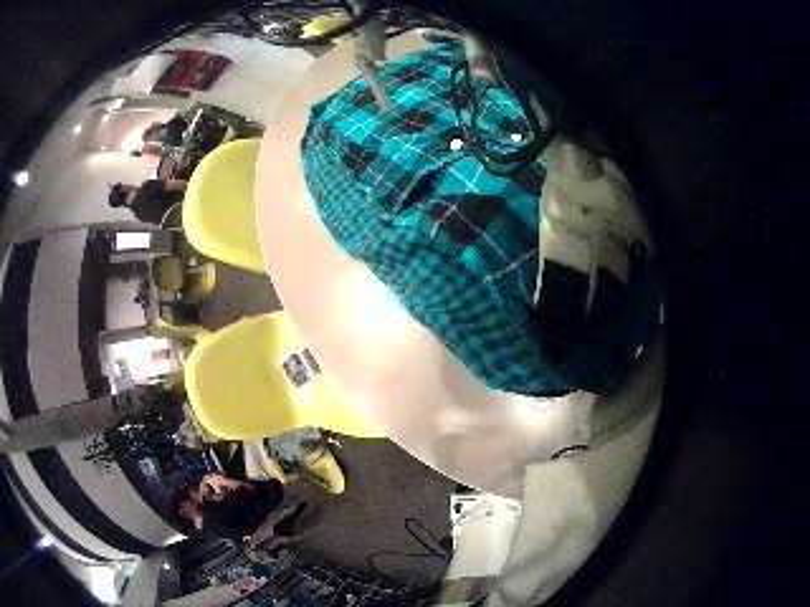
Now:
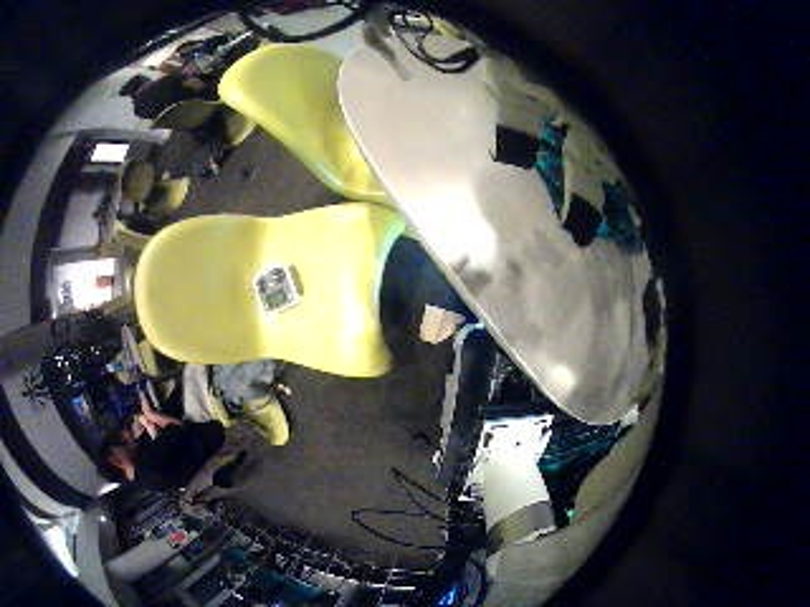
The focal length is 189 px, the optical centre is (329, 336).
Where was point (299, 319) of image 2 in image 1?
[321, 392]
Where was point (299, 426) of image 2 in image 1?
[354, 475]
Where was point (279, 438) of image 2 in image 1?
[337, 487]
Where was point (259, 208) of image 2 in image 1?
hidden
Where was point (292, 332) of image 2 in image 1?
[317, 404]
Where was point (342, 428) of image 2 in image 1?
[394, 474]
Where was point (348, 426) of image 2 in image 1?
[398, 471]
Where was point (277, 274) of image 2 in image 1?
[294, 359]
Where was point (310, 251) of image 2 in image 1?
[315, 335]
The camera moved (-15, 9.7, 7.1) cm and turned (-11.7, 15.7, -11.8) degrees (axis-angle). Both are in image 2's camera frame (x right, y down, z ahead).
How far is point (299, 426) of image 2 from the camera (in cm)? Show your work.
Match in image 1: (354, 475)
Lens distortion: too large to triangulate
Estimated depth ≈ 133.1 cm
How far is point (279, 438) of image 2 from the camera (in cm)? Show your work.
Match in image 1: (337, 487)
Lens distortion: too large to triangulate
Estimated depth ≈ 128.3 cm
